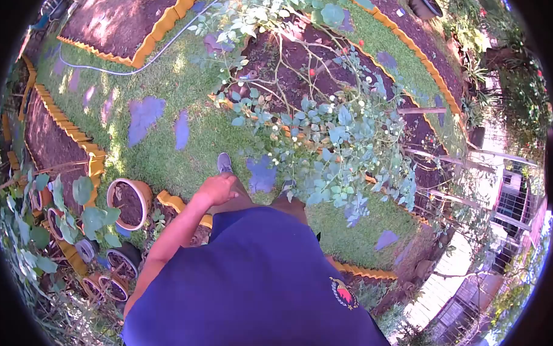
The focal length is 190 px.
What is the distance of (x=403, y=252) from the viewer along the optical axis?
6.695 feet

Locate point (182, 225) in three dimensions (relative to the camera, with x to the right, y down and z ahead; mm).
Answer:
(-222, 124, 387)

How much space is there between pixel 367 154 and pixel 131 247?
6.881 feet

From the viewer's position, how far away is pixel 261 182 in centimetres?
140.6

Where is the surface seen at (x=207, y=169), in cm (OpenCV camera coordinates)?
(-52.2, -2.8, 134.5)

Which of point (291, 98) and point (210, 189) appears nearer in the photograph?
point (210, 189)

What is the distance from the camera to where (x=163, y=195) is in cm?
121.6

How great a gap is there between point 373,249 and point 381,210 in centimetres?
50.9

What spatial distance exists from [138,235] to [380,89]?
85.80 inches

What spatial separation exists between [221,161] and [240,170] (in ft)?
0.523

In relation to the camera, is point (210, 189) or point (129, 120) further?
point (129, 120)

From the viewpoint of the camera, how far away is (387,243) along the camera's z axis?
186.0cm

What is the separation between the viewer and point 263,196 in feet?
4.768

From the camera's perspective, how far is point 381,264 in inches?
75.68

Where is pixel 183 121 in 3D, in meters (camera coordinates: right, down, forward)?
(-0.708, -0.386, 1.250)

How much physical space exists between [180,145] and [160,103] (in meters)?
0.401

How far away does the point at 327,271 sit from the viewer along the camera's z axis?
291 mm

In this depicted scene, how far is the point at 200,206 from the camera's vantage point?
0.422 metres

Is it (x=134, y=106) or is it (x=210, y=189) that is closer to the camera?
(x=210, y=189)

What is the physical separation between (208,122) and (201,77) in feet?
1.283

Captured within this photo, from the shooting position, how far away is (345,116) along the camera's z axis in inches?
19.68
